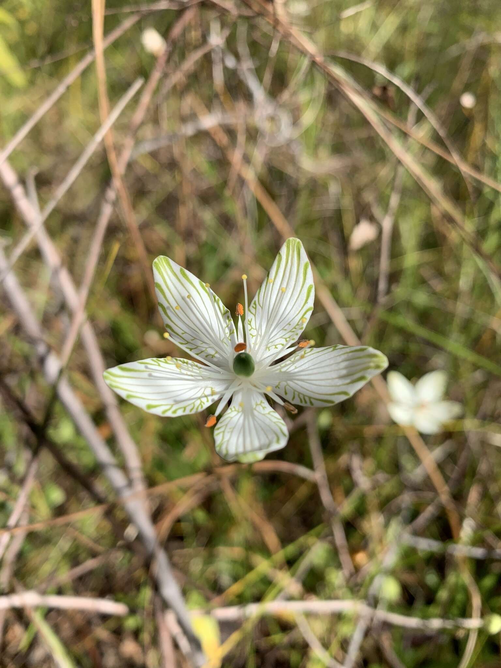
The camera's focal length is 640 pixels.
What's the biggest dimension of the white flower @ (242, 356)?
3.7 cm
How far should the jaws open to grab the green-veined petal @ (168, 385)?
0.7 cm
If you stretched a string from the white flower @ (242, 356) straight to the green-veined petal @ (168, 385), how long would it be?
1.1 cm
